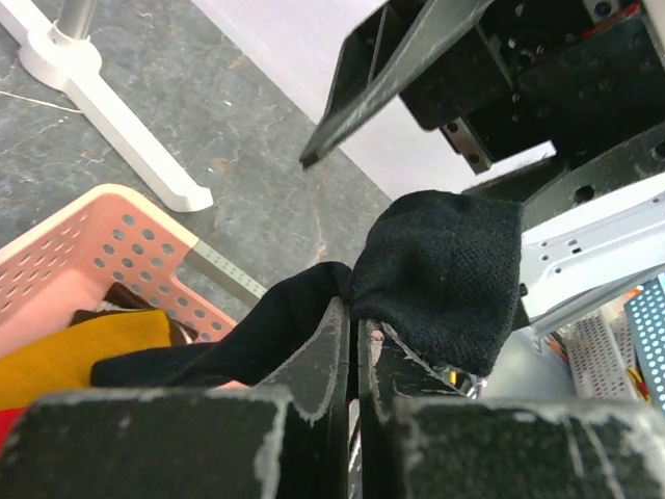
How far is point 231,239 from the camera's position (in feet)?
1.473

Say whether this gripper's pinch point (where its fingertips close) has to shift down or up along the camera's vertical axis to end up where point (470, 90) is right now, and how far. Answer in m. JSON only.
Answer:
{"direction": "up", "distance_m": 0.090}

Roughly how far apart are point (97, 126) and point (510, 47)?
1.207 ft

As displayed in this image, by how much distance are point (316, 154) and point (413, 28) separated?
0.055 meters

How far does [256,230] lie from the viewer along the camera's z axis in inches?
18.86

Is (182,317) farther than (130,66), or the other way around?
(130,66)

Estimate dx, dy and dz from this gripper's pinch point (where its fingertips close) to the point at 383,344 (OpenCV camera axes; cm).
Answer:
(0.4, 0.2, -5.0)

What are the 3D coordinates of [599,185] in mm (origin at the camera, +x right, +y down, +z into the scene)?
(110, -26, 177)

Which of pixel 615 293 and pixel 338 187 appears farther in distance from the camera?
pixel 615 293

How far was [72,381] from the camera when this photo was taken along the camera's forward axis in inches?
9.21

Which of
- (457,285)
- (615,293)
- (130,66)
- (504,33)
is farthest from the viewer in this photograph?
(615,293)

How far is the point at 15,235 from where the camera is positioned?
316 millimetres

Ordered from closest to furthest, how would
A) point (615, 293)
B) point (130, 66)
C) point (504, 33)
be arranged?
point (504, 33) → point (130, 66) → point (615, 293)

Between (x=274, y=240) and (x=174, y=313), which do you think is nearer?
(x=174, y=313)

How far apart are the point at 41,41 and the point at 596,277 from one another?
0.546 metres

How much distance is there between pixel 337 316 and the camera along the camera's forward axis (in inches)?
4.81

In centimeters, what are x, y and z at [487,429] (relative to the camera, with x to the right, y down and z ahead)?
(1.1, 1.3, 3.1)

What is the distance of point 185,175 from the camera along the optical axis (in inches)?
16.81

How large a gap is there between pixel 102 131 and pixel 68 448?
444mm

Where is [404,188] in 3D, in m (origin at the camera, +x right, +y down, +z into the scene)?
(0.125, -0.104, 0.766)

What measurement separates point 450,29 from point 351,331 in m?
0.114

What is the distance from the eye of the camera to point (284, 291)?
0.163 meters

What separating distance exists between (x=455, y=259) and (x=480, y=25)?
110 millimetres

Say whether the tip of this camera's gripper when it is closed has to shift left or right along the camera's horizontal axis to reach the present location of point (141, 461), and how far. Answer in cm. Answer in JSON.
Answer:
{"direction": "left", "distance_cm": 2.1}

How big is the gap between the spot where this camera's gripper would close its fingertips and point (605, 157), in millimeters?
117

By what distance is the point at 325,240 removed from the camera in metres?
0.552

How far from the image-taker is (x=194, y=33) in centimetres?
63.8
